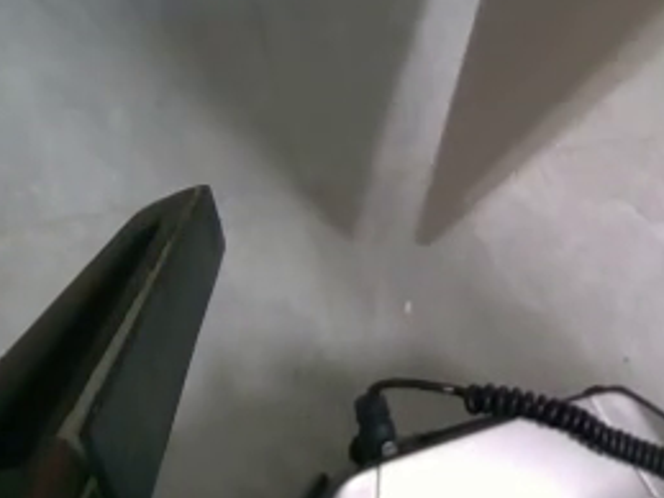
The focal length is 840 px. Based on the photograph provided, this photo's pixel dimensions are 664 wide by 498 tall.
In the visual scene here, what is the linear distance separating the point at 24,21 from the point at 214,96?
0.595 feet

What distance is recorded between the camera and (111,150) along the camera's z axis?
0.823m

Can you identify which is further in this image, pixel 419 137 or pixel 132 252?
pixel 419 137

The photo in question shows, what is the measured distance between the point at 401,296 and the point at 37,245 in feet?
1.105

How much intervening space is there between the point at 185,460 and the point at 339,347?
0.564 feet

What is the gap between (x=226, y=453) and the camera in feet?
2.506

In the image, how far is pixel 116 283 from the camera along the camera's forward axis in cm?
13.1

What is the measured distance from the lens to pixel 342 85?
901 mm

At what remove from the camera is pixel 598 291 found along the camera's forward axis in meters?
0.898

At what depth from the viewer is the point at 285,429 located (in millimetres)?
782

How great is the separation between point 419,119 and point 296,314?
0.854 feet

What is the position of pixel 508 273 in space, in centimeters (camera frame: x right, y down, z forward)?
(18.9, 2.6, 87.9)

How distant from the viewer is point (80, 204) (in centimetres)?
80.4

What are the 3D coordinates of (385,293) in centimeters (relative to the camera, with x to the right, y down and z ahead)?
(5.4, 4.5, 84.2)

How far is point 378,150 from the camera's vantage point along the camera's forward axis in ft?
2.924

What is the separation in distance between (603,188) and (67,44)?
1.917 ft

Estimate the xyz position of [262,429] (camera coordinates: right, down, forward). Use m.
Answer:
(-0.062, 0.165, 0.778)

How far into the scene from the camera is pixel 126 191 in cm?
81.6

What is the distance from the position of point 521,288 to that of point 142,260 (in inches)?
30.67

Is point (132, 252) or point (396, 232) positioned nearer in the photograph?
point (132, 252)

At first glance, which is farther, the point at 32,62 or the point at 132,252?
the point at 32,62
